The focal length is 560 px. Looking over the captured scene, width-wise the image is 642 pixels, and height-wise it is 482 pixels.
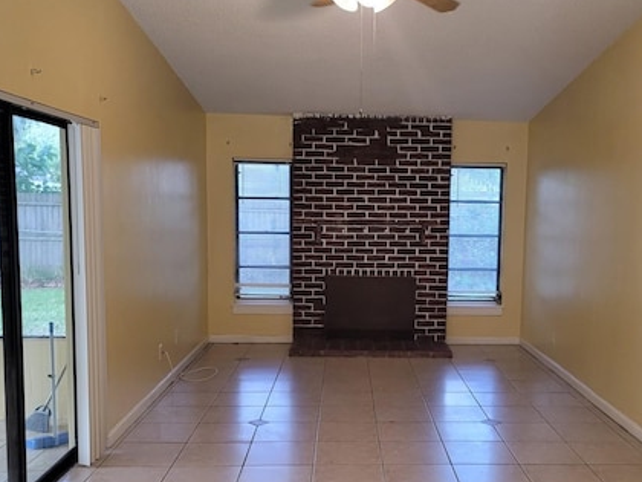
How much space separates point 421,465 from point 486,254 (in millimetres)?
3575

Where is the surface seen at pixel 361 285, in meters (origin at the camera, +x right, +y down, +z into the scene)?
(0.45, 0.48, 6.01)

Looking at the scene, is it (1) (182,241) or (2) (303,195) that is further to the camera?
(2) (303,195)

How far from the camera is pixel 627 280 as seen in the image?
344 centimetres

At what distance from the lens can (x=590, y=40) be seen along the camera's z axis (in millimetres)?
3813

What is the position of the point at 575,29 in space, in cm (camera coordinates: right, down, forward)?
(170, -141, 369)

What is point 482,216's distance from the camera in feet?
20.0

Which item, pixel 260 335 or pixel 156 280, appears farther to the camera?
pixel 260 335

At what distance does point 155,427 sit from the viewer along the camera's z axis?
3653 mm

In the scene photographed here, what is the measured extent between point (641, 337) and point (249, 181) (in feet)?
13.8

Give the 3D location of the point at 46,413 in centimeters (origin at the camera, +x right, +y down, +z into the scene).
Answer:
(-141, 90, 298)

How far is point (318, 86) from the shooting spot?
201 inches

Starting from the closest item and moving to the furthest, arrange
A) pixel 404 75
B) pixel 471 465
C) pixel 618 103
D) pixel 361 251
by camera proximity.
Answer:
pixel 471 465, pixel 618 103, pixel 404 75, pixel 361 251

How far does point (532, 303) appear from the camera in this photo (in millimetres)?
5573

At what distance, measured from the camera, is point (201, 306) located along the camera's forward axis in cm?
582

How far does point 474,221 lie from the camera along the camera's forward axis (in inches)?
241

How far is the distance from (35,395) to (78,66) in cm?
166

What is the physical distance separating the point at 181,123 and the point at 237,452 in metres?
2.97

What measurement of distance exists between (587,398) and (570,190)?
5.66 ft

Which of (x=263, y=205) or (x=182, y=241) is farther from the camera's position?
(x=263, y=205)

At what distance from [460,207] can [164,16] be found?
11.8 ft

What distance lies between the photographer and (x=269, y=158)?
20.0 ft

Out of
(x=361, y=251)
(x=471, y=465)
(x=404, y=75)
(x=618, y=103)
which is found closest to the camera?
(x=471, y=465)
